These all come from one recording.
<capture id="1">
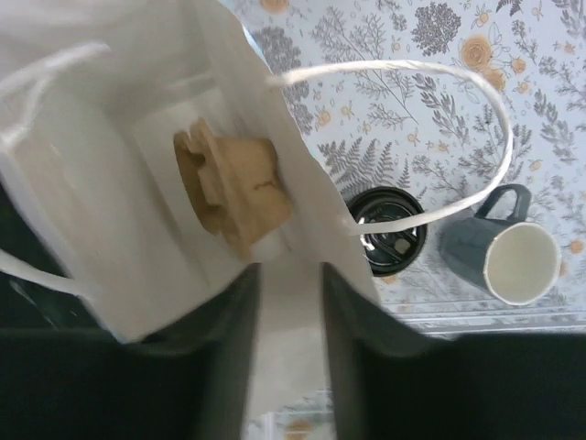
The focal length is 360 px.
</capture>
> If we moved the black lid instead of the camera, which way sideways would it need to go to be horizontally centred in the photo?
left
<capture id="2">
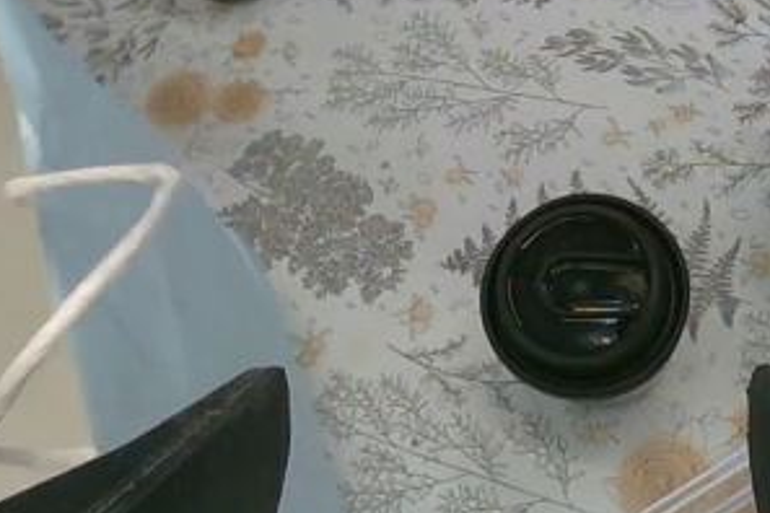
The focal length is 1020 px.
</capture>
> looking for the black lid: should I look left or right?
right
